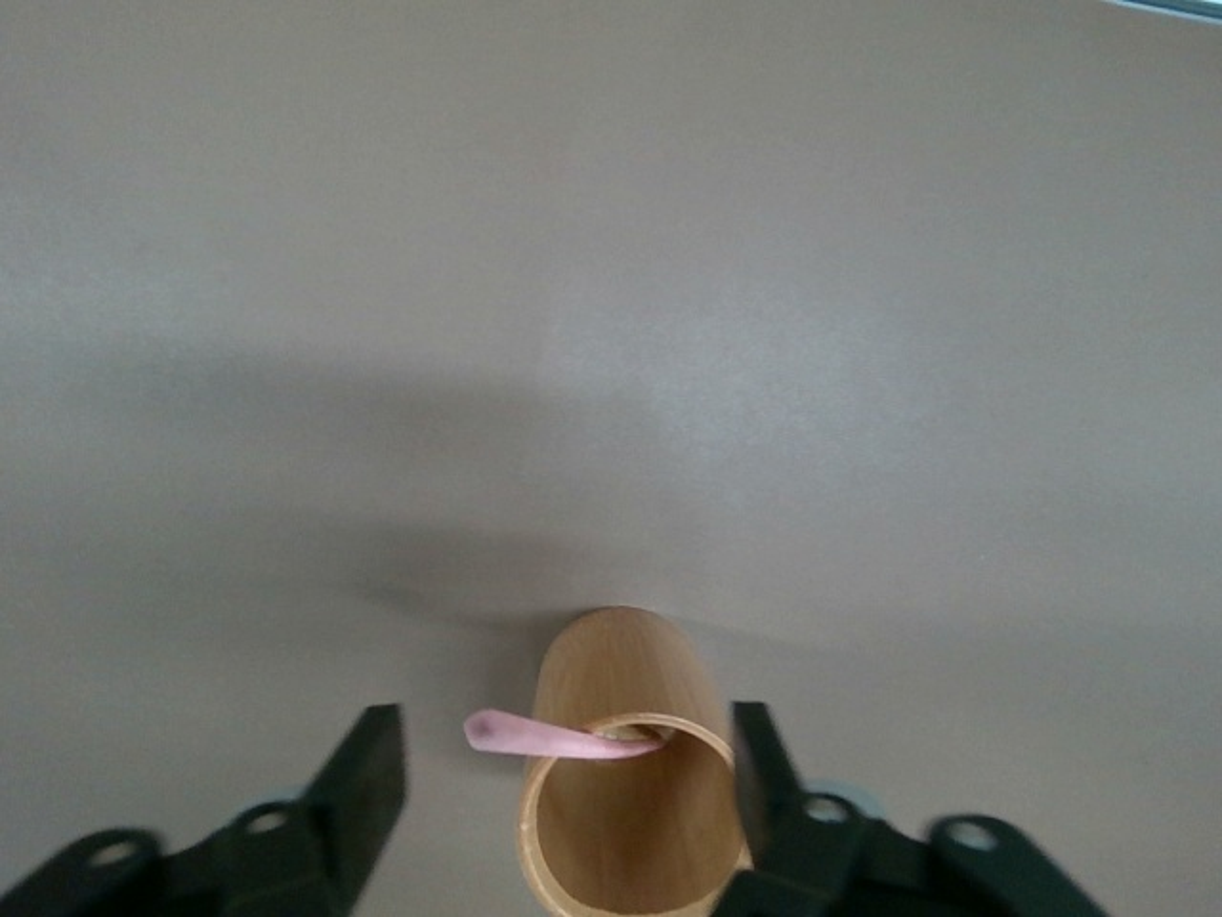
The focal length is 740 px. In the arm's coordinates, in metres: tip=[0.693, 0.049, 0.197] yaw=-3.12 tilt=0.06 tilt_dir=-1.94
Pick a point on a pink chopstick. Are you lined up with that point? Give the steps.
Pink chopstick: pixel (545, 734)
Spot straight below the gripper: (581, 560)
Gap right in the image ≈ -0.010 m
Gap up in the image ≈ -0.026 m
Image right, in the arm's axes = (cos(yaw), sin(yaw)) = (cos(-3.12), sin(-3.12)) = (-1.000, -0.022)
Image up, in the arm's axes = (-sin(yaw), cos(yaw)) = (0.022, -1.000)
Move = gap right × image right + gap up × image up = -0.010 × (-1.000, -0.022) + (-0.026) × (0.022, -1.000) = (0.009, 0.026) m
New position = tip + move = (0.693, 0.049) + (0.009, 0.026) = (0.702, 0.075) m
Length of the move = √(0.009² + 0.026²) = 0.028 m
Lined up (within 0.02 m)? 0.028 ≥ 0.02, so no
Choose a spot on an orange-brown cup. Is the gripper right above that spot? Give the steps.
Orange-brown cup: pixel (611, 660)
Spot straight below the gripper: (581, 560)
Gap right in the image ≈ 0.012 m
Gap up in the image ≈ -0.027 m
Image right, in the arm's axes = (cos(yaw), sin(yaw)) = (cos(-3.12), sin(-3.12)) = (-1.000, -0.022)
Image up, in the arm's axes = (-sin(yaw), cos(yaw)) = (0.022, -1.000)
Move = gap right × image right + gap up × image up = 0.012 × (-1.000, -0.022) + (-0.027) × (0.022, -1.000) = (-0.013, 0.027) m
New position = tip + move = (0.693, 0.049) + (-0.013, 0.027) = (0.680, 0.076) m
Length of the move = √((-0.013)² + 0.027²) = 0.030 m
Lined up (within 0.02 m)? 0.030 ≥ 0.02, so no
